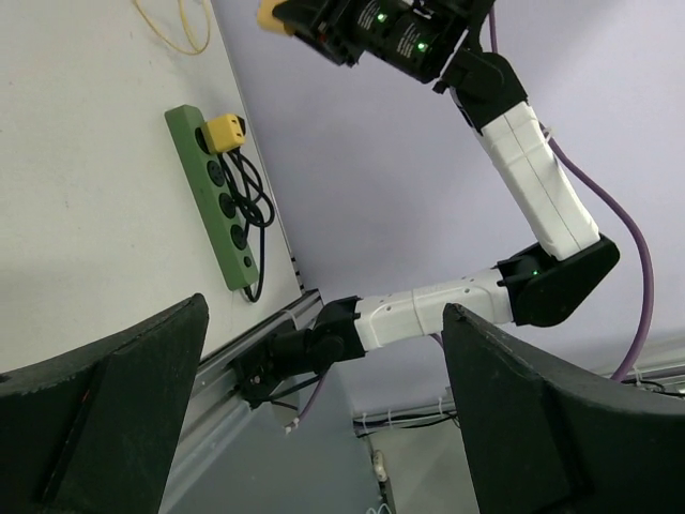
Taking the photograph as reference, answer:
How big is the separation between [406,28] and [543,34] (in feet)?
1.527

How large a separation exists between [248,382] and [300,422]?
17.1cm

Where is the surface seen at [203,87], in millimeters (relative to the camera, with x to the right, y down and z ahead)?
(-216, -272, 657)

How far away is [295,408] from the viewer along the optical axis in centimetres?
64.9

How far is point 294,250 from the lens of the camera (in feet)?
2.949

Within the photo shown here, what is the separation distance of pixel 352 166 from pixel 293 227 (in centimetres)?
17.8

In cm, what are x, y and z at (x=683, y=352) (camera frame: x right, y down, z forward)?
(63.1, 17.1, 76.4)

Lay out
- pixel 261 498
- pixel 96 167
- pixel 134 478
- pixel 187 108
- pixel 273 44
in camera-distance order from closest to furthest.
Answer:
pixel 134 478, pixel 96 167, pixel 261 498, pixel 187 108, pixel 273 44

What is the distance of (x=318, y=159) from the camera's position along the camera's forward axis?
0.859 metres

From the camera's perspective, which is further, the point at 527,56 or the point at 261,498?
the point at 527,56

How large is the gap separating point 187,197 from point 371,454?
0.713 m

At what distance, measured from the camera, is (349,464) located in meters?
0.797

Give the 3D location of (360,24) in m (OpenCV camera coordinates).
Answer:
(0.020, -0.249, 0.440)

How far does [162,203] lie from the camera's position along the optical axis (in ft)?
1.578

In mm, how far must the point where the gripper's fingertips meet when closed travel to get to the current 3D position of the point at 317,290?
755

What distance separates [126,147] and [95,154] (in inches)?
2.00

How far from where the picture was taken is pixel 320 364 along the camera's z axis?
558 mm

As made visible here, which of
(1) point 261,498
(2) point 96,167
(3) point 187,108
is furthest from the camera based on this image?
(3) point 187,108

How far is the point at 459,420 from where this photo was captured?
0.412ft

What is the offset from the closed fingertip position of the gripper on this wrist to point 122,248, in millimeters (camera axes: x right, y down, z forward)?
(-206, -28, 255)

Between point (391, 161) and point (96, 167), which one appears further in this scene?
point (391, 161)

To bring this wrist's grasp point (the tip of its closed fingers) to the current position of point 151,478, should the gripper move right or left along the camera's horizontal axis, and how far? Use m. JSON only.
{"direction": "left", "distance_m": 0.043}

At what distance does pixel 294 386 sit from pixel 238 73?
0.632 m

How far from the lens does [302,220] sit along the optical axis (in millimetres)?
886

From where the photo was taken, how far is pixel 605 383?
0.080 metres

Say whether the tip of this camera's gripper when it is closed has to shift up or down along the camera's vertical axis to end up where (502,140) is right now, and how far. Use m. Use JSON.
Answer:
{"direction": "up", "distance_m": 0.140}
